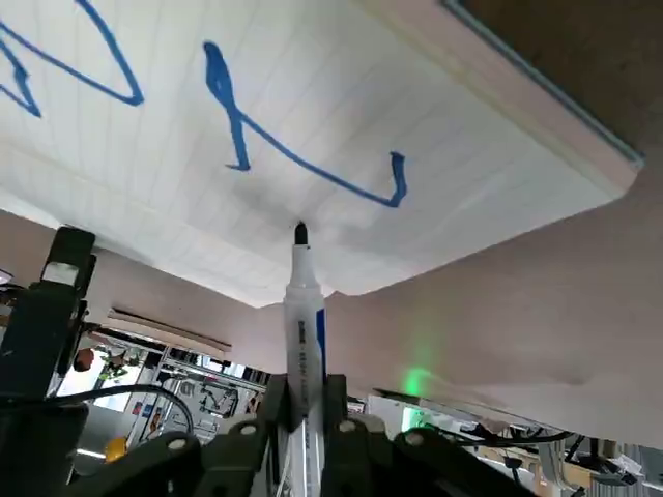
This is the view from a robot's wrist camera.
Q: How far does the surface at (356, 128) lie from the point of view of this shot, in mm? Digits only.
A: 95
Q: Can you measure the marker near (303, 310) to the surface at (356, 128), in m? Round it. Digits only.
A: 0.06
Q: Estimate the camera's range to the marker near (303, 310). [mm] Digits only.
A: 133
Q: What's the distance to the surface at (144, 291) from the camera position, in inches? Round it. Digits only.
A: 18
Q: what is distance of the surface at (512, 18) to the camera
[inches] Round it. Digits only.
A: 3
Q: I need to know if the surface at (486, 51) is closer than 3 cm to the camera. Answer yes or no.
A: no
